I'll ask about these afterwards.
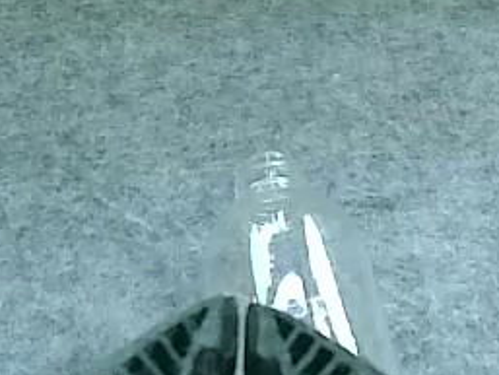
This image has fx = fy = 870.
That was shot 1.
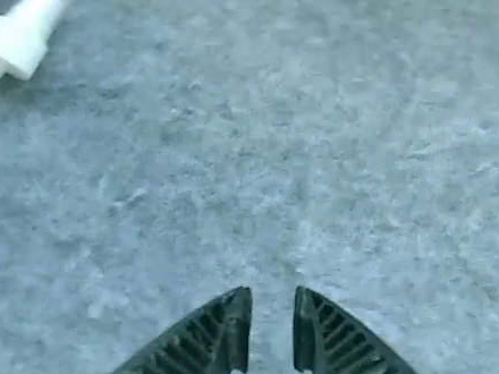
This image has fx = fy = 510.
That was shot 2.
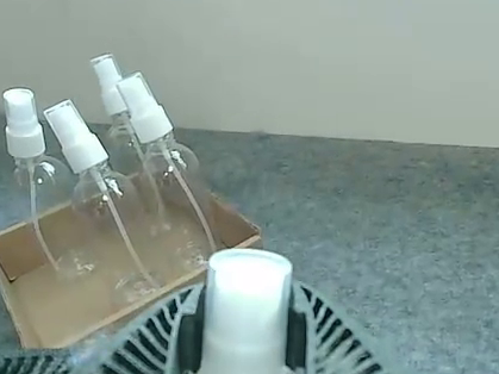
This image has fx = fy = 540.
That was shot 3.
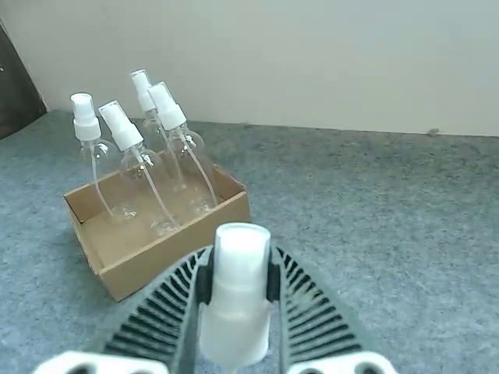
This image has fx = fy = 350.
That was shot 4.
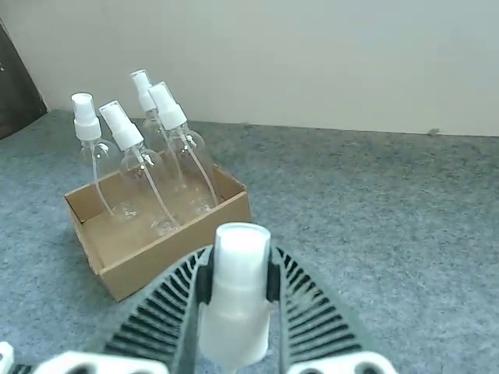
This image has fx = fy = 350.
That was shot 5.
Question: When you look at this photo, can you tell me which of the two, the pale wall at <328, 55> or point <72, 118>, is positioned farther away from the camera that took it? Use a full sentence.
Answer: Ranking the pale wall at <328, 55> and point <72, 118> by depth, the farther comes out as point <72, 118>.

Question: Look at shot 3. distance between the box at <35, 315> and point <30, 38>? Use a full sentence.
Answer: The box at <35, 315> and point <30, 38> are 38.1 cm apart.

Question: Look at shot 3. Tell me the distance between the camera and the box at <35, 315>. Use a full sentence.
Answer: The z-distance from the camera to the box at <35, 315> is 38.6 cm.

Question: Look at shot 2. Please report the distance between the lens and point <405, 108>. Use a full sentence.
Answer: Point <405, 108> appears at a camera distance of 22.3 cm.

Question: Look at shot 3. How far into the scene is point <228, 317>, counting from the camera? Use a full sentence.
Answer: The camera sees point <228, 317> at a depth of 10.6 cm.

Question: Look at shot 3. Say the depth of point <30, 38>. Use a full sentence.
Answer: The picture puts point <30, 38> at a depth of 64.2 cm.

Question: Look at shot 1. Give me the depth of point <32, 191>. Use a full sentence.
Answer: Judging by eye, point <32, 191> is 26.1 cm from the camera.

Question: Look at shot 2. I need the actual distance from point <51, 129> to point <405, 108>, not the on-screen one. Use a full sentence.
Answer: The distance from point <51, 129> to point <405, 108> is 15.4 cm.

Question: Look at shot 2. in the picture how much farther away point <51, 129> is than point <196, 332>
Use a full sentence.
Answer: The depth of point <51, 129> minus the depth of point <196, 332> comes out to 11.9 cm.

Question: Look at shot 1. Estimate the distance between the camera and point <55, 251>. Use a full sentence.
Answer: Point <55, 251> is at a depth of 24.6 cm.

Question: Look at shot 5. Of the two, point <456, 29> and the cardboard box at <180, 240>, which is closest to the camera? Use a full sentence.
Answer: Of point <456, 29> and the cardboard box at <180, 240>, the camera is closer to the cardboard box at <180, 240>.

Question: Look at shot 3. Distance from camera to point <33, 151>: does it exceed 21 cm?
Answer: Yes.

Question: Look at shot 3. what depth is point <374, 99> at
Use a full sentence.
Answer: Measured from the camera, point <374, 99> is 49.1 cm away.

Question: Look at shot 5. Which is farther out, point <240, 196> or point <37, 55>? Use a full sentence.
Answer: Out of point <240, 196> and point <37, 55>, the one further from the camera is point <37, 55>.

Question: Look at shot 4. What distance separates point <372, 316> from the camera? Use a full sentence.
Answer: Point <372, 316> sits 26.9 cm from the camera.

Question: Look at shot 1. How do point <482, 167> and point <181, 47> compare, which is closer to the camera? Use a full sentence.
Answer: Point <482, 167> and point <181, 47> differ in depth, and the closer of them is point <482, 167>.

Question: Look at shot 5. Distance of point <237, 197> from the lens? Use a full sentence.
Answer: The picture puts point <237, 197> at a depth of 34.2 cm.

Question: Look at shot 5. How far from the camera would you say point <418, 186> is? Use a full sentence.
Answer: The picture puts point <418, 186> at a depth of 37.8 cm.

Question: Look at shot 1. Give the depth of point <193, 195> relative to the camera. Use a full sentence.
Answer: The depth of point <193, 195> is 25.9 cm.

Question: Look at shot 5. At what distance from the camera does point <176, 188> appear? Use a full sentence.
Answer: The estimated depth of point <176, 188> from the camera is 43.0 cm.

